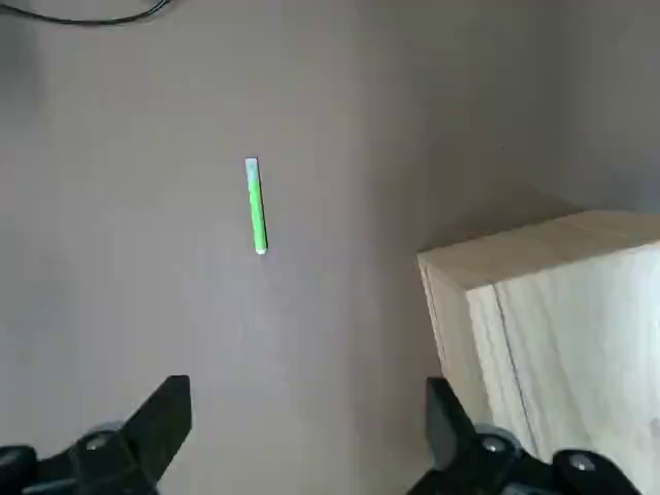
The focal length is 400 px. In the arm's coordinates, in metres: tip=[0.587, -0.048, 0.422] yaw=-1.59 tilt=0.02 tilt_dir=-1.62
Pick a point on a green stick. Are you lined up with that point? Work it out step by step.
Green stick: pixel (256, 204)
Spot straight below the gripper: (324, 251)
Offset right in the image ~ -0.095 m
Offset up in the image ~ 0.066 m
Image right, in the arm's axes = (cos(yaw), sin(yaw)) = (cos(-1.59), sin(-1.59)) = (-0.019, -1.000)
Image up, in the arm's axes = (-sin(yaw), cos(yaw)) = (1.000, -0.019)
Move = offset right * image right + offset up * image up = -0.095 * (-0.019, -1.000) + 0.066 * (1.000, -0.019) = (0.068, 0.094) m
Target = tip + move = (0.587, -0.048) + (0.068, 0.094) = (0.655, 0.046) m
Length of the move = sqrt(0.068**2 + 0.094**2) = 0.116 m
Lined up (within 0.02 m)? 0.116 >= 0.02, so no
